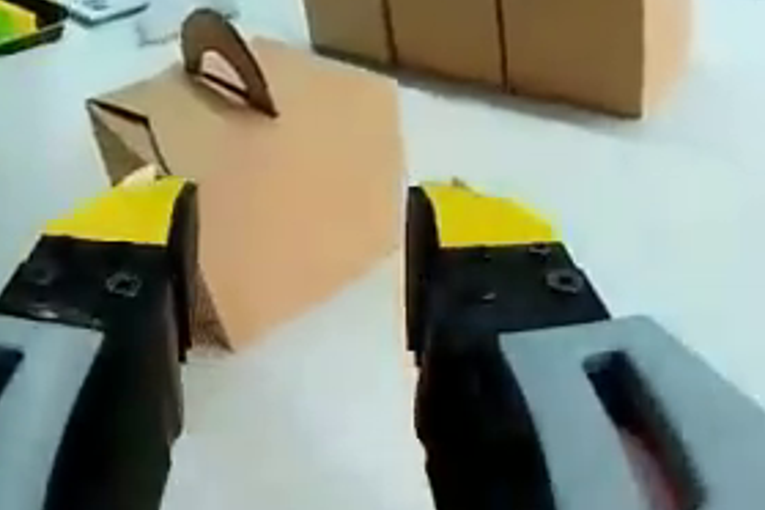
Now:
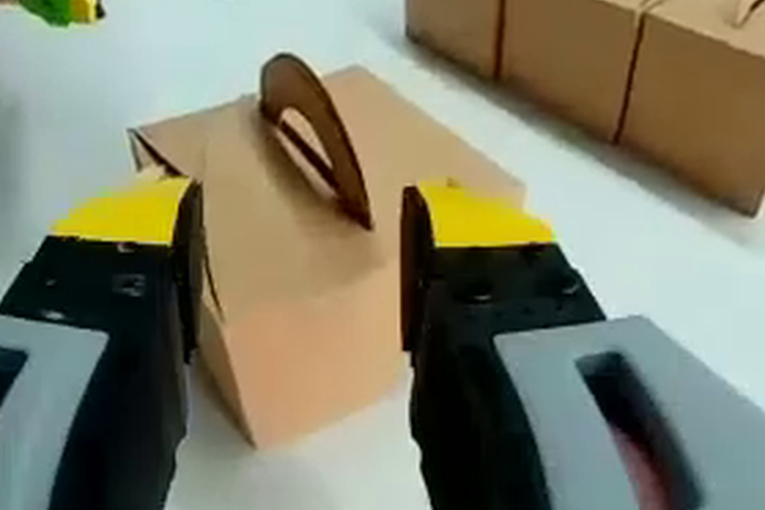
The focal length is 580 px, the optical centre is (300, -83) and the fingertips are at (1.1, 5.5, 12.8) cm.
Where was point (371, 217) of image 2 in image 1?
[275, 109]
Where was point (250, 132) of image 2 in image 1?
[182, 81]
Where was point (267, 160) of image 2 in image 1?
[198, 95]
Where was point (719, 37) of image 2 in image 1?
out of view
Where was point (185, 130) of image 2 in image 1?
[132, 91]
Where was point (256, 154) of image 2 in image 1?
[189, 93]
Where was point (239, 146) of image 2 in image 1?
[176, 90]
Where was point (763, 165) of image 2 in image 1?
[633, 72]
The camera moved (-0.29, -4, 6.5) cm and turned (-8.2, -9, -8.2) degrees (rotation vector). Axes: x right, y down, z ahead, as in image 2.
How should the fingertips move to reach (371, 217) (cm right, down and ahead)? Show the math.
In image 1: (275, 109)
Lens distortion: too large to triangulate
Depth: about 13.8 cm
Right of the camera: about 1.9 cm
Down from the camera: about 8.0 cm
Offset = (right, down, depth) - fingertips = (1.9, 8.0, 13.8) - (1.1, 5.5, 12.8) = (0.8, 2.5, 1.0) cm
Between the fingers? no
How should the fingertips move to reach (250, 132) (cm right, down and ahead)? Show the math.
In image 1: (182, 81)
Lens distortion: small
Corrected for the turn = (182, 81) rotated by (8.2, 9, 8.2) degrees = (261, -19)
Parallax in y = -19 - 132 = -151 px
Pixels from centre = -19 - (-83) = 64 px
Depth = (focal length * move down - pixels from centre * move ahead) / parallax = (580 * (-4) - 64 * 6.5) / (-151) = (-2320 - 416) / (-151) = -2736 / (-151) = 18.1 cm
Right of the camera: about -1.7 cm
Down from the camera: about 7.1 cm
Offset = (right, down, depth) - fingertips = (-1.7, 7.1, 18.1) - (1.1, 5.5, 12.8) = (-2.8, 1.6, 5.3) cm
Between the fingers? no
